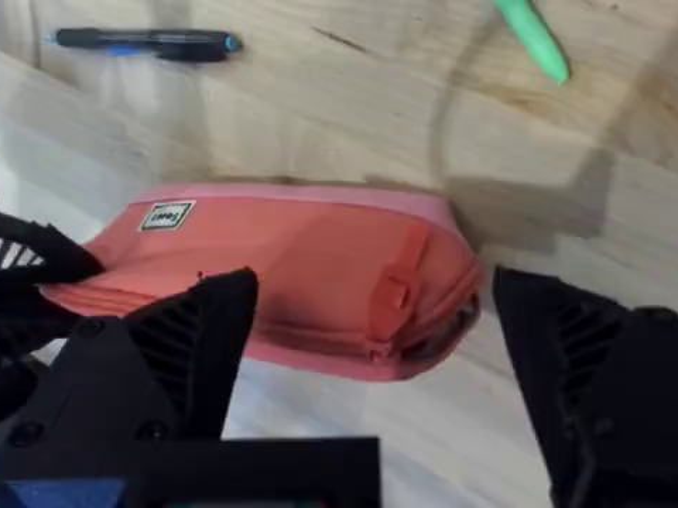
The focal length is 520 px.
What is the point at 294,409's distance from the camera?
0.372 m

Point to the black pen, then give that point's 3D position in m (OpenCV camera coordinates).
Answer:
[140, 41], at (-0.111, -0.120, 0.296)

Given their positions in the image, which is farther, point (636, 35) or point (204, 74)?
point (204, 74)

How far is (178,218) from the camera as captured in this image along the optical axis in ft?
0.936

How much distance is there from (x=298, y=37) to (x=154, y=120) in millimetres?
118

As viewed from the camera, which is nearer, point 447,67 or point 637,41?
point 637,41

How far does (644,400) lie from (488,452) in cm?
21.7

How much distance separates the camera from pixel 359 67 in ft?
0.821

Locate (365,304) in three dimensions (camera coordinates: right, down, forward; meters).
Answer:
(0.010, 0.020, 0.204)

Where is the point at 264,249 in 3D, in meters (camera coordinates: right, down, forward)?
(-0.034, -0.002, 0.242)

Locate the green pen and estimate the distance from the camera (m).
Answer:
[533, 34], 0.202 m

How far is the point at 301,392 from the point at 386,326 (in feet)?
0.613

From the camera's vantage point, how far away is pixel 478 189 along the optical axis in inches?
9.70

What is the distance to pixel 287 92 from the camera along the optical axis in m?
0.275

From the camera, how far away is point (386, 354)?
0.195 meters

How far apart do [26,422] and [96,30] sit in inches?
10.51

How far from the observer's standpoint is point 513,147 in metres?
0.231

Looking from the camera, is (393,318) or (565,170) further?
(565,170)

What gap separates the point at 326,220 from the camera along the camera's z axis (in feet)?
0.798
